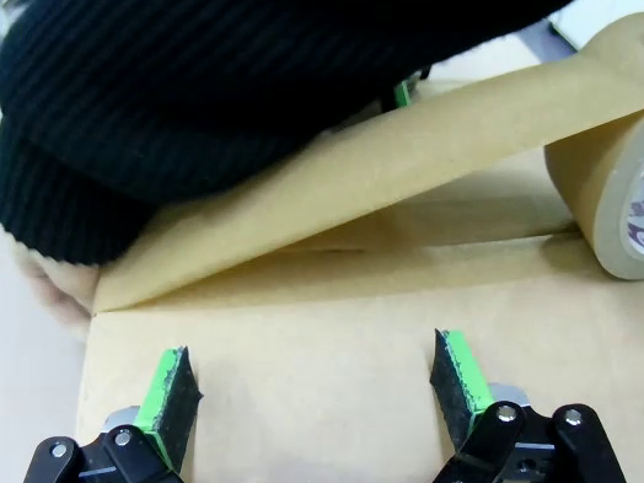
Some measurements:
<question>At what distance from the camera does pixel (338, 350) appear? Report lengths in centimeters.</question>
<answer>15.2 cm</answer>
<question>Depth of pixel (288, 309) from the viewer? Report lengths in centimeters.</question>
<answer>16.3 cm</answer>
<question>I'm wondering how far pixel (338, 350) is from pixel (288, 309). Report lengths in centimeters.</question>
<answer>2.5 cm</answer>
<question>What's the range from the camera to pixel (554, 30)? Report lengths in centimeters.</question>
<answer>225.5 cm</answer>
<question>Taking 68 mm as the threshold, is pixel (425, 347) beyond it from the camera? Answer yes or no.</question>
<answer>Yes</answer>
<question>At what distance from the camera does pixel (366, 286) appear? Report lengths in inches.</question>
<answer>6.6 in</answer>
